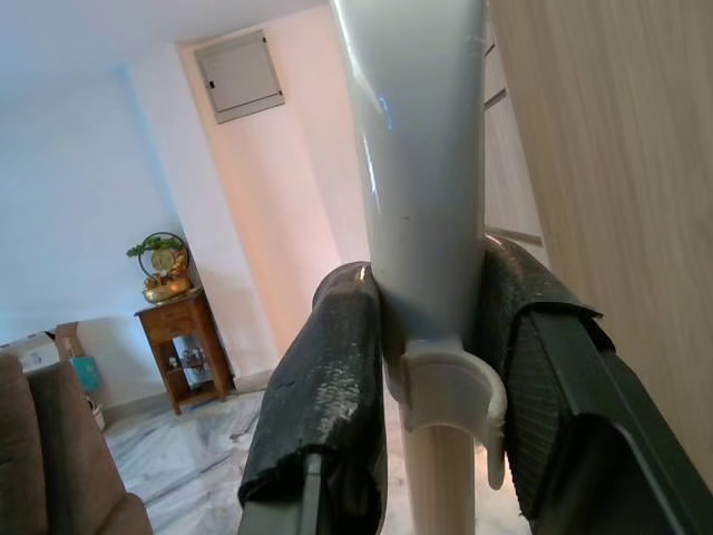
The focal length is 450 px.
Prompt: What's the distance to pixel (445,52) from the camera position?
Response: 2.7 inches

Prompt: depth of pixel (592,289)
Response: 38.1 inches

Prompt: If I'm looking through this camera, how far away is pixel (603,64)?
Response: 35.0 inches

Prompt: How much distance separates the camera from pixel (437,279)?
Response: 3.0 inches

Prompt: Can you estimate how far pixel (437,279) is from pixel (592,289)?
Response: 40.0 inches

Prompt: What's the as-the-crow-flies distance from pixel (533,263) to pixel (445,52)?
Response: 1.4 inches

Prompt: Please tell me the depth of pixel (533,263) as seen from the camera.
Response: 2.9 inches

